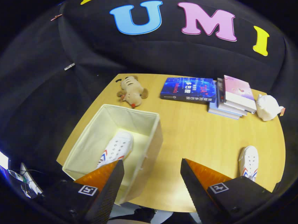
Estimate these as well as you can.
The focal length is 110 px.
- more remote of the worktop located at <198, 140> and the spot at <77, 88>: The spot at <77, 88>.
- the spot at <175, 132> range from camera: 0.44 metres.
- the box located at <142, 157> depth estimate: 0.22 metres.
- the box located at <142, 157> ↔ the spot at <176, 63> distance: 0.71 metres.
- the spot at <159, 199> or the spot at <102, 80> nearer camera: The spot at <159, 199>.
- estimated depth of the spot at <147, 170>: 0.28 metres.
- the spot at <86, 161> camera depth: 0.30 metres.
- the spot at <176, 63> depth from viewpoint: 0.70 metres.
